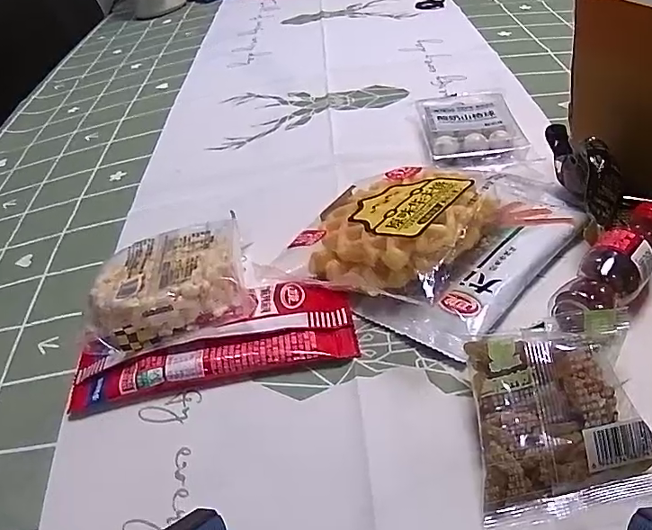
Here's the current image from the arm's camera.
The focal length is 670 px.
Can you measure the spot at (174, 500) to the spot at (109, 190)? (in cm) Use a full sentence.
Measured point to point, the spot at (174, 500) and the spot at (109, 190) are 29.1 cm apart.
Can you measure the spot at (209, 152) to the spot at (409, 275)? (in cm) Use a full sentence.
Measured point to point, the spot at (209, 152) and the spot at (409, 275) are 24.8 cm apart.
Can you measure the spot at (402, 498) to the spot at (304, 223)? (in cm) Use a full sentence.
Measured point to point, the spot at (402, 498) and the spot at (304, 223) are 19.6 cm apart.
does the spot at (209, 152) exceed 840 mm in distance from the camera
Nope
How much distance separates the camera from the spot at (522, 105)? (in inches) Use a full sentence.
In this image, the depth of the spot at (522, 105) is roughly 19.0 in.
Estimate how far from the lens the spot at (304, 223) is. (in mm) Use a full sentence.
Relative to the camera, the spot at (304, 223) sits at a depth of 390 mm.
